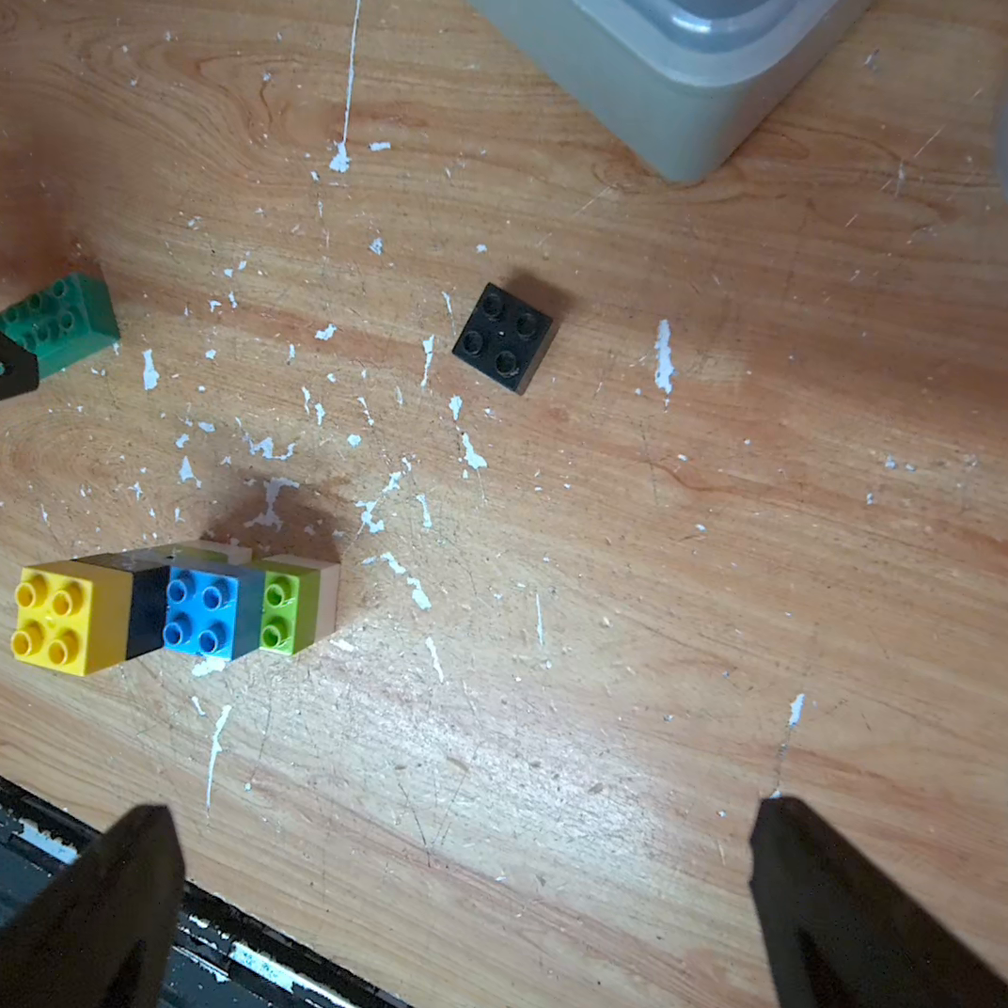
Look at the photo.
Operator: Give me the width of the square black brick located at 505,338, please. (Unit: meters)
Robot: 0.034
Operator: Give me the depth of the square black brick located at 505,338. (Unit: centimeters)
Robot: 25.9
